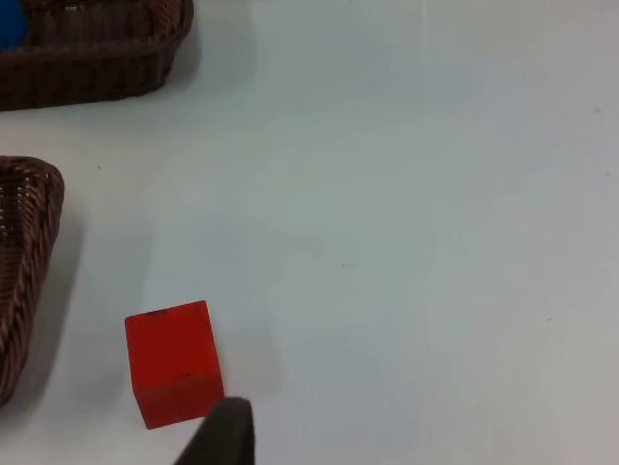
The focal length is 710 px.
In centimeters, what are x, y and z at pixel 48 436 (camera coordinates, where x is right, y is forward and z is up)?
(-15.3, 41.2, -11.9)

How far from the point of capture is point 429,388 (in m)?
0.430

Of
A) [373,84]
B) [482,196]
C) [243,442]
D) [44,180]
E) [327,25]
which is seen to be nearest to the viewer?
[243,442]

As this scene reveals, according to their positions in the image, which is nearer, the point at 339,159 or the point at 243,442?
the point at 243,442

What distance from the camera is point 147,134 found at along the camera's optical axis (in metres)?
0.589

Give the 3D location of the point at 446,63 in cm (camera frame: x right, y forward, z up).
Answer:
(12.2, 64.8, 15.1)

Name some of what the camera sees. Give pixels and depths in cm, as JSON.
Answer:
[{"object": "red cube", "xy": [175, 362], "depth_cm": 38.8}]

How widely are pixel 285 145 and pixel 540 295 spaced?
0.750 feet

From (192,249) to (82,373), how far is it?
0.116 metres

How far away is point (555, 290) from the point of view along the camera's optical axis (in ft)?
1.570

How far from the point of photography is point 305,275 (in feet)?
1.606

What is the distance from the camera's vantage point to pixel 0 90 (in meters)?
0.588

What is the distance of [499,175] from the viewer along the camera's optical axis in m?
0.551

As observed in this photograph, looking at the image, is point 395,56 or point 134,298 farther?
point 395,56

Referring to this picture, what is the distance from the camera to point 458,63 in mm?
647

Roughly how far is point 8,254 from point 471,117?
1.230 ft

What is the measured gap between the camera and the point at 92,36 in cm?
66.4

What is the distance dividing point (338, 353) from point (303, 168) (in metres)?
0.171
